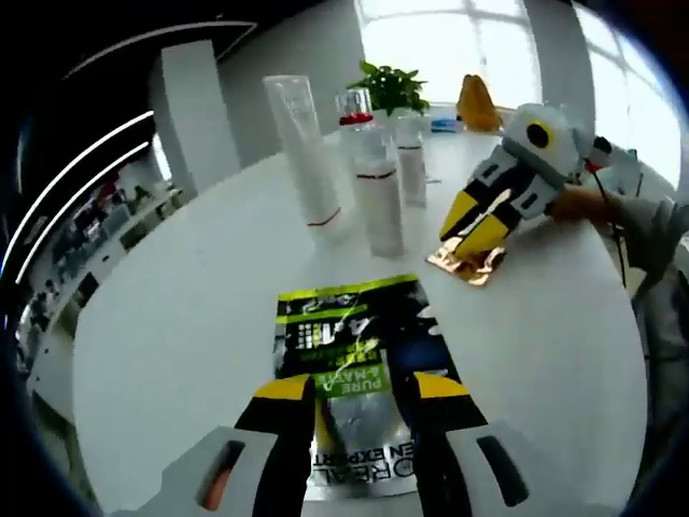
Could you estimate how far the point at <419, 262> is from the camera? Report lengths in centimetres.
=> 20.4 cm
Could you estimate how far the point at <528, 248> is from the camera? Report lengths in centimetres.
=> 19.1 cm
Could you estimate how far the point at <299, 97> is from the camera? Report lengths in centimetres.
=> 15.4 cm
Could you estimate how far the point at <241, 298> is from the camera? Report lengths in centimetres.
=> 20.7 cm
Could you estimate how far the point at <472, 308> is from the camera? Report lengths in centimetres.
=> 15.4 cm
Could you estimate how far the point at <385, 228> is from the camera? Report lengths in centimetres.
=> 20.0 cm
